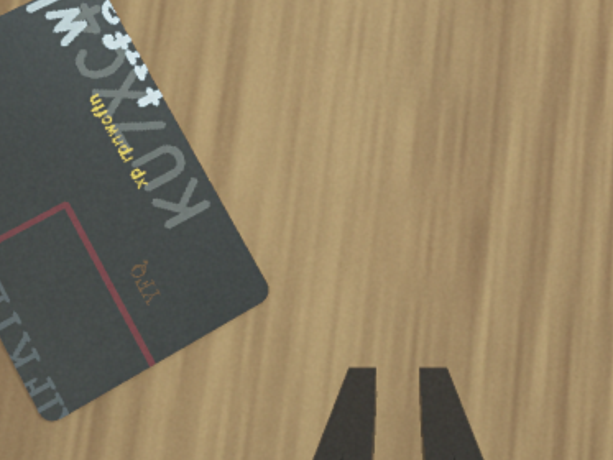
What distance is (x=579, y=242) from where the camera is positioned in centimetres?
14.8

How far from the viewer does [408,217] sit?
0.150m

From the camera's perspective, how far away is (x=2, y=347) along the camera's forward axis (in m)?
0.152

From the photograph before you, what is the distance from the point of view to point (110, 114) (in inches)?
6.07

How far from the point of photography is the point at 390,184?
15.1cm

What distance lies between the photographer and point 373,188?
15.1 cm
